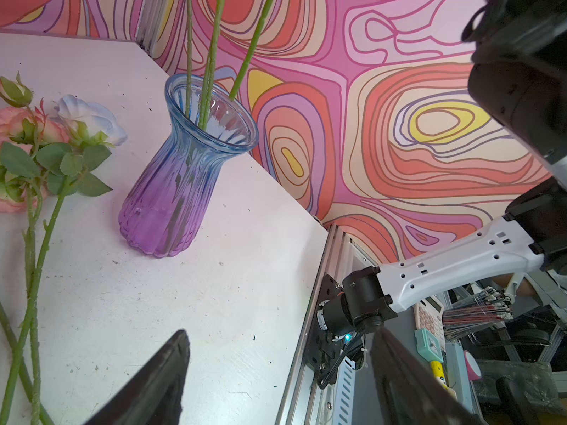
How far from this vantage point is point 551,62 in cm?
14.2

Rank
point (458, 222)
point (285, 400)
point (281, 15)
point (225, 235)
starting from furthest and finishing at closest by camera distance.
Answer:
point (458, 222) > point (281, 15) > point (225, 235) > point (285, 400)

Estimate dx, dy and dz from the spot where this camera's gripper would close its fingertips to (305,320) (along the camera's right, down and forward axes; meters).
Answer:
(0.044, 0.143, 0.363)

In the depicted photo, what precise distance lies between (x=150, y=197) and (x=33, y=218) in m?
0.122

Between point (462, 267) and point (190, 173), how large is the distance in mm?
376

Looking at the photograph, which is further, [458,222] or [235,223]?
[458,222]

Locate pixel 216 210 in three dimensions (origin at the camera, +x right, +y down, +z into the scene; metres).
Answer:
(-0.132, -0.003, 0.465)

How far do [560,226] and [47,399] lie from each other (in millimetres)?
575

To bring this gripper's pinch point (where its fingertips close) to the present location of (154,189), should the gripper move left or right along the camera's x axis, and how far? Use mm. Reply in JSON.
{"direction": "left", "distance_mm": 149}

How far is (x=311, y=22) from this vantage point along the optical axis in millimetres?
519

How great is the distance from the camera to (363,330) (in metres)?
0.391

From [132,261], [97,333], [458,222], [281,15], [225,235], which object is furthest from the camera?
[458,222]

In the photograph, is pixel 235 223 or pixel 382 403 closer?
pixel 382 403

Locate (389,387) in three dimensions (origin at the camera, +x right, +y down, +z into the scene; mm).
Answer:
(36, 56, 83)

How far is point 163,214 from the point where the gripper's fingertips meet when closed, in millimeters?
249

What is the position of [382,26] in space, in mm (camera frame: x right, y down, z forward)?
(202, -356, 482)

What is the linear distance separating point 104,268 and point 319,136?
526 millimetres

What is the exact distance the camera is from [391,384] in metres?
0.082

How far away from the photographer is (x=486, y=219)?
0.588 meters

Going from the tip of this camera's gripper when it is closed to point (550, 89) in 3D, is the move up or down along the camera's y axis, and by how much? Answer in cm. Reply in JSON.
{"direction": "up", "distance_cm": 12.0}

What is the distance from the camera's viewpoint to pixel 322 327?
0.451 metres

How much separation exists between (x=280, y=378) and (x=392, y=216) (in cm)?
48.6

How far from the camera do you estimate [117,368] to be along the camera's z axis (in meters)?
0.257

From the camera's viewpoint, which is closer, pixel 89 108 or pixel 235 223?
pixel 89 108

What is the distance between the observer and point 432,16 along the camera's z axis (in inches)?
17.81

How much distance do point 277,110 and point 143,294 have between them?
51.0 centimetres

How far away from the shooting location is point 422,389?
0.217 ft
